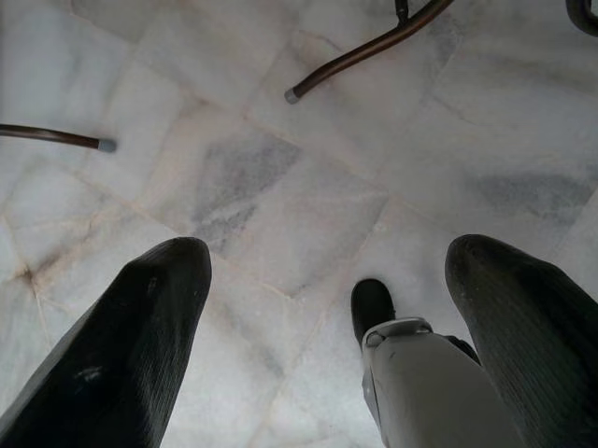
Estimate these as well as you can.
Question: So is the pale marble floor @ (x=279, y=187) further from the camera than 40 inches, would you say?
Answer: No

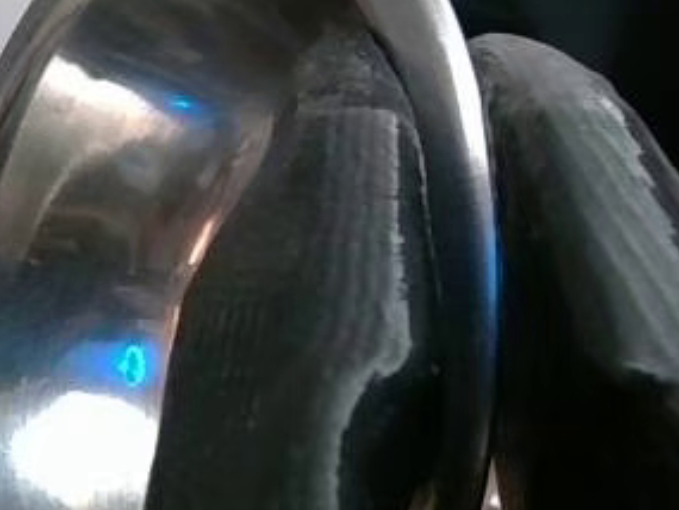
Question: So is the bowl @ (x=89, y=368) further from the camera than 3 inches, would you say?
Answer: Yes

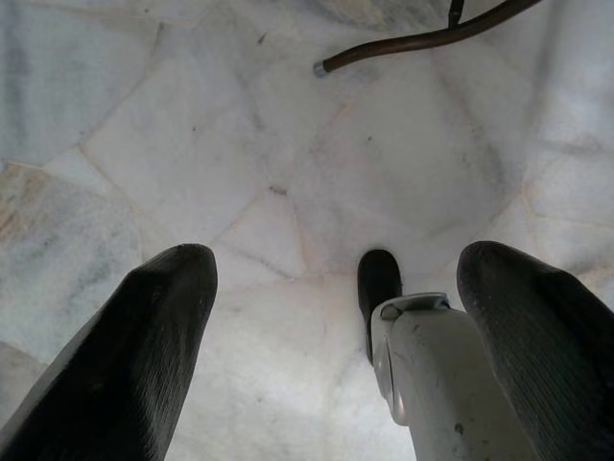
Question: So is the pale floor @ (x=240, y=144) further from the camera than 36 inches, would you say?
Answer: No

